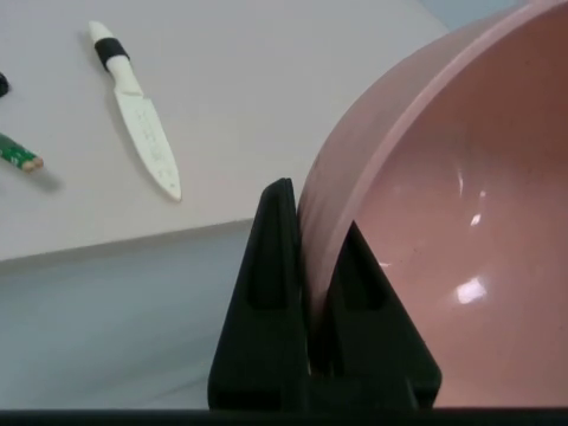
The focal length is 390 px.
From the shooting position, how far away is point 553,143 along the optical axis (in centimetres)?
14.8

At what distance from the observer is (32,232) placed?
8.73 inches

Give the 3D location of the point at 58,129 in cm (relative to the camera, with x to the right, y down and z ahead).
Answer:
(-16.7, -6.2, 27.8)

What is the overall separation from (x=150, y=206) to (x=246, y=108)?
0.157m

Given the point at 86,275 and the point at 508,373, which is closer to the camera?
the point at 508,373

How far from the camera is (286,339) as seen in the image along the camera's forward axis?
70mm

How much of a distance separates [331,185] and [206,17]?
0.468 metres

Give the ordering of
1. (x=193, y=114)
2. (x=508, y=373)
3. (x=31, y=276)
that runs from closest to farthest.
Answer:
1. (x=508, y=373)
2. (x=31, y=276)
3. (x=193, y=114)

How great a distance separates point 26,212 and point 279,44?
370 mm

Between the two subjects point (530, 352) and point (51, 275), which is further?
point (51, 275)

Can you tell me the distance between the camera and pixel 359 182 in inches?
2.96

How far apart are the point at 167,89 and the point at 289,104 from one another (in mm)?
123

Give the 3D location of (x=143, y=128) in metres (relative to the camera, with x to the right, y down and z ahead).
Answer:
(-0.109, -0.066, 0.296)

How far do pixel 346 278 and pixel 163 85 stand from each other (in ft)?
1.065

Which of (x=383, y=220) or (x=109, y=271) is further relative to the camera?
(x=109, y=271)

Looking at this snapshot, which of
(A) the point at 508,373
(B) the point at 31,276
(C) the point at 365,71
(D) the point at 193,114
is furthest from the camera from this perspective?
(C) the point at 365,71

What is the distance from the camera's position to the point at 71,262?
0.235 metres

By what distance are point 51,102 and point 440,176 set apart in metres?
0.289

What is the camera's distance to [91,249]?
0.234m

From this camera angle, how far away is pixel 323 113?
0.415 metres

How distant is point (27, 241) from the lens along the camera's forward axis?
0.713 ft

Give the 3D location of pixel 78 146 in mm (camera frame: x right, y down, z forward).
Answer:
(-149, -49, 275)

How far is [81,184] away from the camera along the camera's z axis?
254mm
